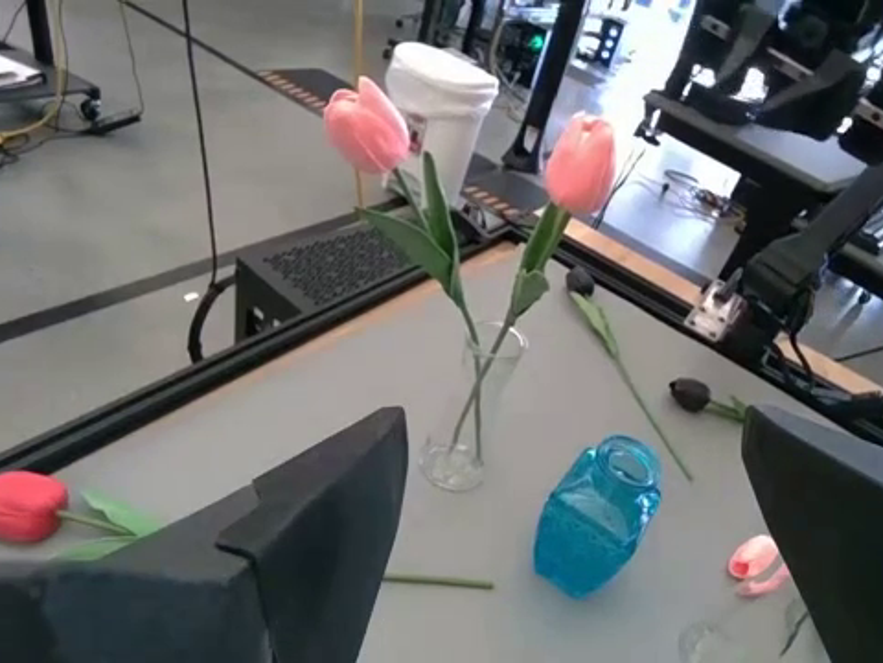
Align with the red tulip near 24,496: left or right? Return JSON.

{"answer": "left"}

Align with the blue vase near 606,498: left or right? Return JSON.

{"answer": "right"}

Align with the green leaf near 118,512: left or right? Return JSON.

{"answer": "left"}

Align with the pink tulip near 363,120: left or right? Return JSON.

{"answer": "left"}

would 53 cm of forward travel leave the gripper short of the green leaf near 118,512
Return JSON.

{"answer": false}

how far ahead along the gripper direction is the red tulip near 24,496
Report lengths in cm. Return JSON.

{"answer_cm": 20.8}

